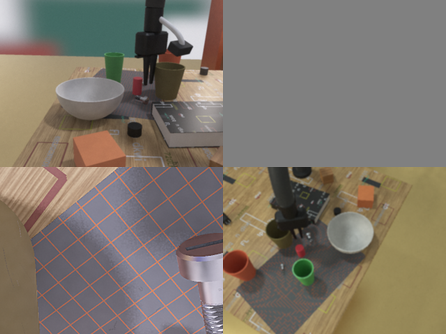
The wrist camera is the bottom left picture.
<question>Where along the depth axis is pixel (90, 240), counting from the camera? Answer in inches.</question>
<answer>6.3 in</answer>
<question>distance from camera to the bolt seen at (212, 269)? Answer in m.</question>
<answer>0.142 m</answer>
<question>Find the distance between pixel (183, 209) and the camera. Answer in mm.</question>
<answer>158 mm</answer>
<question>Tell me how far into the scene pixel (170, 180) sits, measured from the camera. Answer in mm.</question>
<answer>154 mm</answer>
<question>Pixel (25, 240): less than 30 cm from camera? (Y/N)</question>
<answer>Y</answer>
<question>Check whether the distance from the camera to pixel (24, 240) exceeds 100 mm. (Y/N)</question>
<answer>Y</answer>
